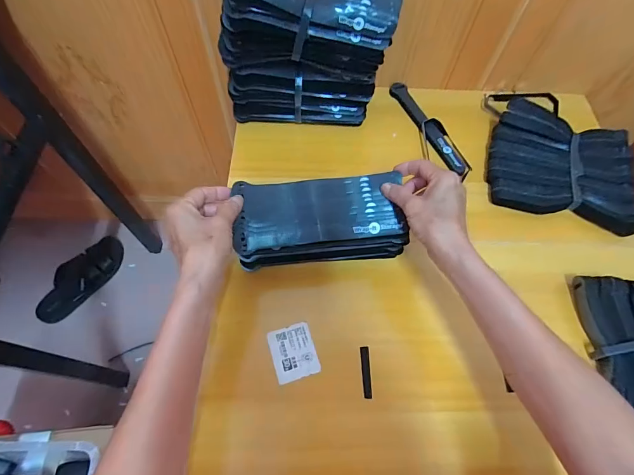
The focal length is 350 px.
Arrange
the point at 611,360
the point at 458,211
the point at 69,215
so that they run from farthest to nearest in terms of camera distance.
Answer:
the point at 69,215 > the point at 611,360 > the point at 458,211

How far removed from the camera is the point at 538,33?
0.525m

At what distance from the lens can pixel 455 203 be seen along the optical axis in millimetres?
348

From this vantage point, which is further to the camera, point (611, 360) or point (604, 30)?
point (604, 30)

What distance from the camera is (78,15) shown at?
0.513 meters

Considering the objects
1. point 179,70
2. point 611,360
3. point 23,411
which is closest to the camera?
point 611,360

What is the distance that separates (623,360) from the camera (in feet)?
1.284

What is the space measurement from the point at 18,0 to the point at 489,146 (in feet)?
2.355

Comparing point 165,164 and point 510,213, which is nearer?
point 510,213

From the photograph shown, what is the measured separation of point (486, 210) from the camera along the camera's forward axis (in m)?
0.550

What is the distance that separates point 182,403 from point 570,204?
1.768 ft

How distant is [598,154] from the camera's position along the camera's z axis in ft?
1.709

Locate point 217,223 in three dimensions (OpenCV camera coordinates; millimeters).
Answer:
(-94, -13, 333)

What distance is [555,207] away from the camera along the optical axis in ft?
1.626

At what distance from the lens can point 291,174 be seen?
56.1cm

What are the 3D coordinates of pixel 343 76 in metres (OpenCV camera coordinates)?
(0.038, -0.226, 0.491)

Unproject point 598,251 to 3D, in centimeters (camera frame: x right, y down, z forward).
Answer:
(37.4, 1.8, 46.7)

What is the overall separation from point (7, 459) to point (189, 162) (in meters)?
0.673

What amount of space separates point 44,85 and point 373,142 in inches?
22.51

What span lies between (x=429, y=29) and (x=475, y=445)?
1.790 feet

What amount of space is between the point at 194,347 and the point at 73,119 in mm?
635

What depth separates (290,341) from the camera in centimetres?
40.7

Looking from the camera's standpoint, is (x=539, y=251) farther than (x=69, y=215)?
No
